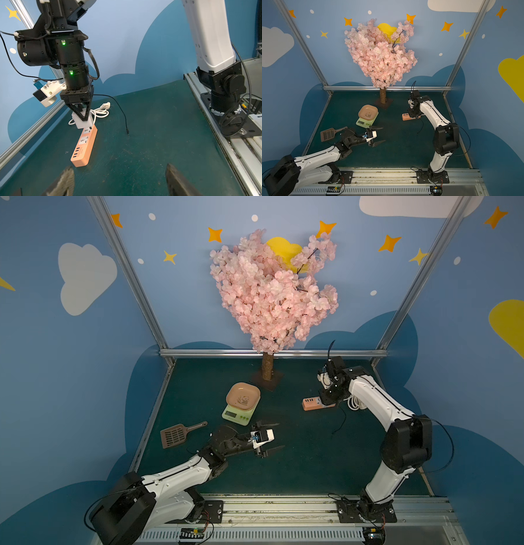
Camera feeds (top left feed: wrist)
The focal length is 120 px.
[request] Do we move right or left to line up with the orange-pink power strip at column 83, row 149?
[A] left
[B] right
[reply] [A] left
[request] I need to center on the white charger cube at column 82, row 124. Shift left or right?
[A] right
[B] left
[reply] [B] left
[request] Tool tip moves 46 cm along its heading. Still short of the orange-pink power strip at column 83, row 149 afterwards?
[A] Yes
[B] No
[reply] [B] No
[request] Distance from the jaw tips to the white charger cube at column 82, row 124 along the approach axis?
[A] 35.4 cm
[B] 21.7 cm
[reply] [B] 21.7 cm
